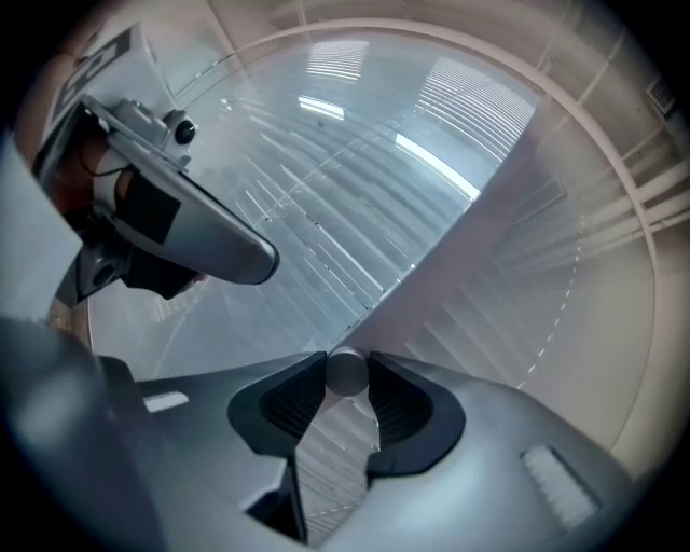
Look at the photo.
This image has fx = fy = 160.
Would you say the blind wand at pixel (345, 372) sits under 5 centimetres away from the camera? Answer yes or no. No.
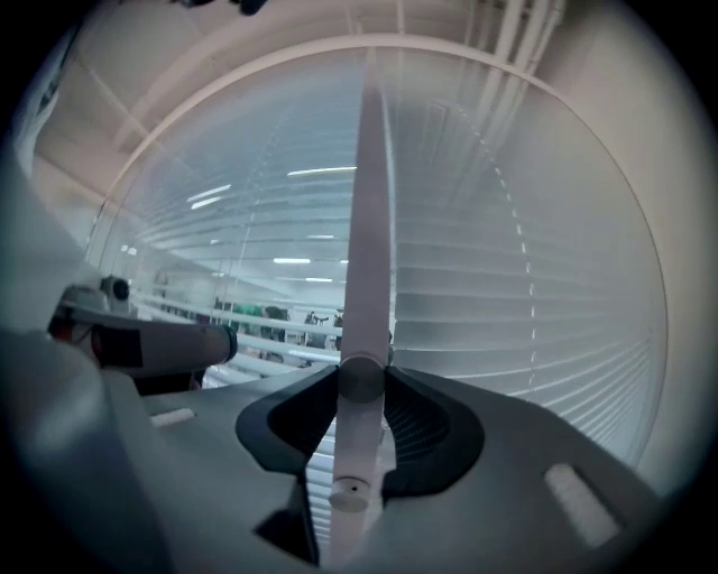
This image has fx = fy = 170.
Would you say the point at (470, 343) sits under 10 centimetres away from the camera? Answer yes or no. No.
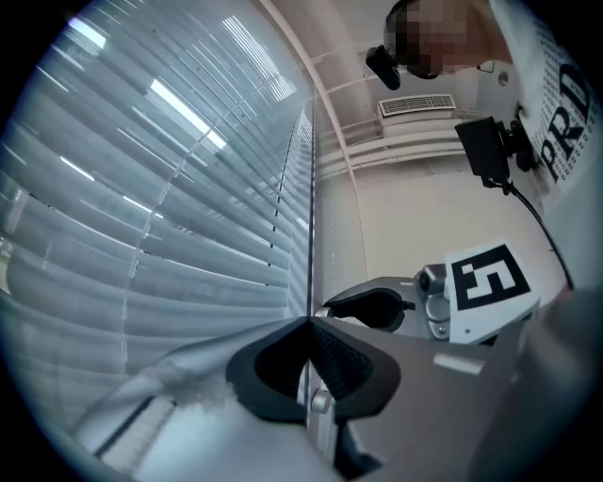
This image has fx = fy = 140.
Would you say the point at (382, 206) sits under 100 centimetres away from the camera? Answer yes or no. No.
